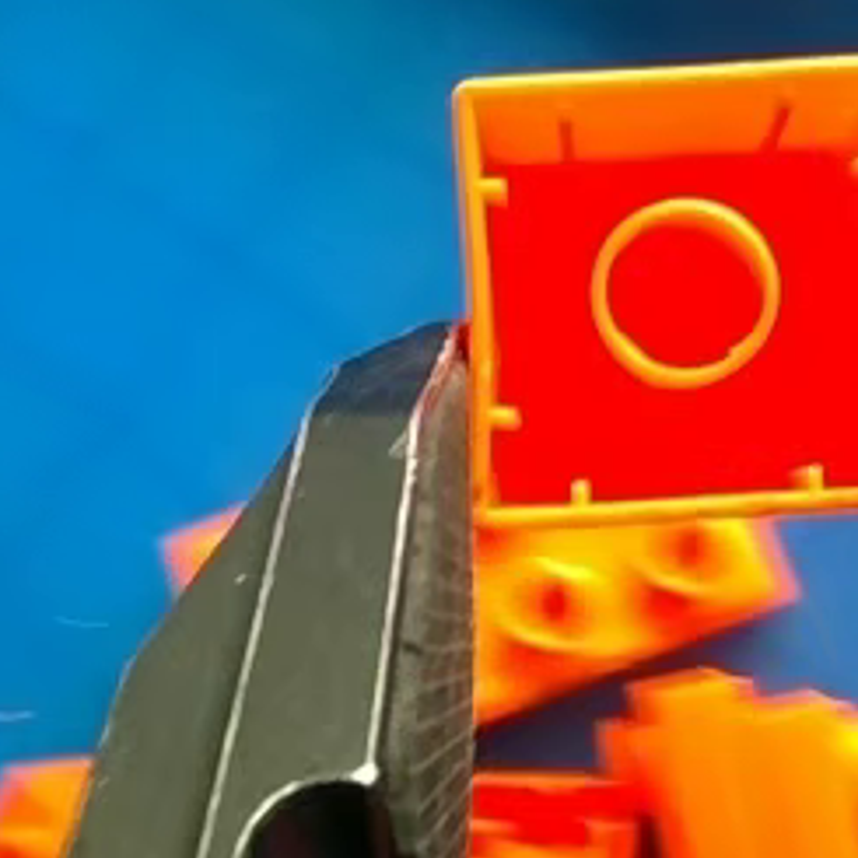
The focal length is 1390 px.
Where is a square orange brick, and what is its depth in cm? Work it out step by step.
Position in the image: (688, 288)
Endpoints: (676, 70), (701, 514)
Size in pixels = √((701 - 676)² + (514 - 70)²) = 445 px
Actual size ≈ 3.1 cm
Depth = focal length × actual size / size in pixels = 1390 × 3.1 / 445 = 9.7 cm
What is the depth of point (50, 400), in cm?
17.5
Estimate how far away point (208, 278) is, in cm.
17.6
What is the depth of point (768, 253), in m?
0.100
